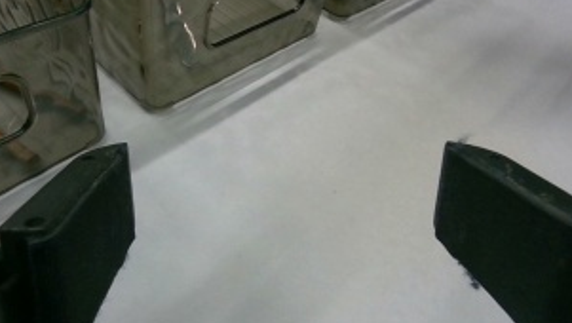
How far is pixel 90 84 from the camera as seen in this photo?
0.569 ft

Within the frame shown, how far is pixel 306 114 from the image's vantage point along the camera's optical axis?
0.248 meters

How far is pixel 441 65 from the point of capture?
31.2 cm

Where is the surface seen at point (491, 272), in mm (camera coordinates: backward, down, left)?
(-85, 21, -40)

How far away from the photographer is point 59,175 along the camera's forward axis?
79mm

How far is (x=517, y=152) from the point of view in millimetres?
265

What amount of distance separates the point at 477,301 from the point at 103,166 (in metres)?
0.176

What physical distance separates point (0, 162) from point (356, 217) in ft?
0.528

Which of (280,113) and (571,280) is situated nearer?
(571,280)

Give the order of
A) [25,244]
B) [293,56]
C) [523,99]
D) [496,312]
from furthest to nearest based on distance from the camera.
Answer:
[523,99] > [293,56] > [496,312] > [25,244]

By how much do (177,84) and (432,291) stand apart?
160 mm

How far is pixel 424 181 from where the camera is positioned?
23.3 cm

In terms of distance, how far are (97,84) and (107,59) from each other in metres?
0.051

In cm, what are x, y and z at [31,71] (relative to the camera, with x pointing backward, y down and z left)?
(-14.5, -3.4, 9.5)

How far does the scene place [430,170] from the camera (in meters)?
0.240

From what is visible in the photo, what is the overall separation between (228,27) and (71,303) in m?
0.246

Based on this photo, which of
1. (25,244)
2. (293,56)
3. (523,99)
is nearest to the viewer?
(25,244)

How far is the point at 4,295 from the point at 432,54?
31.9cm

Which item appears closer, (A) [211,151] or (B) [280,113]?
(A) [211,151]

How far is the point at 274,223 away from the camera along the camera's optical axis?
0.644 feet

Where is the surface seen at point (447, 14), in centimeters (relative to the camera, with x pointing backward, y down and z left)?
(-36.9, -13.1, -14.2)

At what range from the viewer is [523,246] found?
77mm

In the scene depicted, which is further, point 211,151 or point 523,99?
point 523,99
